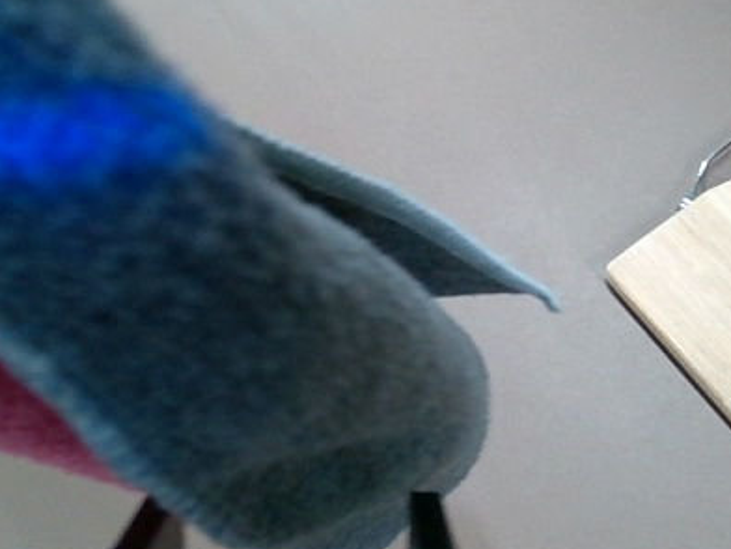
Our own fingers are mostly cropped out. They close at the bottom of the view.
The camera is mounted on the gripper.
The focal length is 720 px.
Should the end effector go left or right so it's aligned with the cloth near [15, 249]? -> Left.
